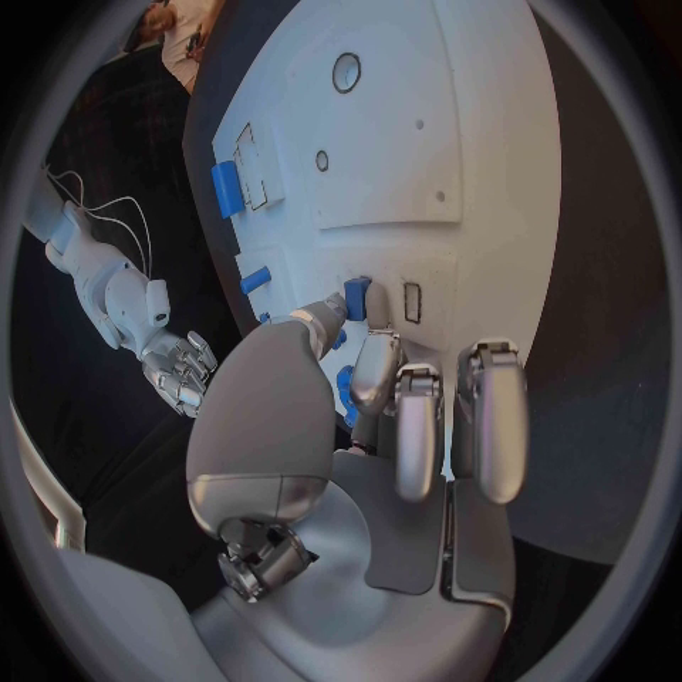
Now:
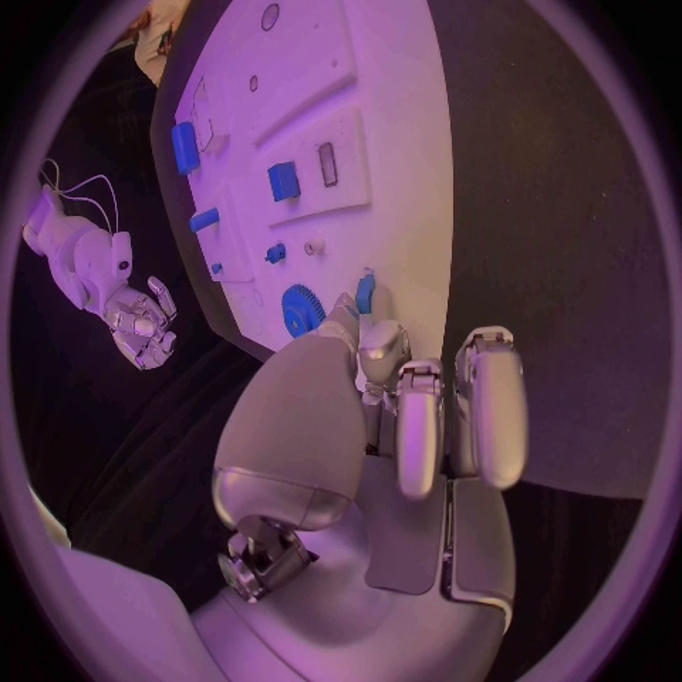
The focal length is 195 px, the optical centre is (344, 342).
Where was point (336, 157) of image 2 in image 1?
[422, 301]
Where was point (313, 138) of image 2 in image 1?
[399, 269]
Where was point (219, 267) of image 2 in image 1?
[267, 317]
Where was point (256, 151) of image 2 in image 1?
[320, 234]
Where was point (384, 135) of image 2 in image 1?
[476, 297]
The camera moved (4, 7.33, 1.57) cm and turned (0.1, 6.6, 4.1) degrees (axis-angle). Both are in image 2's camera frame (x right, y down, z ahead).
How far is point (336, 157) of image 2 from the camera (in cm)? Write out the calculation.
Match in image 1: (422, 301)
Lens distortion: small
With the camera's turn undone = (422, 301) rotated by (-0.1, -6.6, -4.1) degrees = (394, 298)
Shift in y = 298 - 157 = 141 px
Pixels from centre = 298 - 342 = -44 px
Depth = (focal length * move down - pixels from centre * move ahead) / shift = (195 * 7.33 - (-44) * 1.57) / 141 = (1429.35 - (-69.08)) / 141 = 1498.43 / 141 = 10.6 cm
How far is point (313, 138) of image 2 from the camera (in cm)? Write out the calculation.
Match in image 1: (399, 269)
Lens distortion: too large to triangulate
Depth: about 10.6 cm
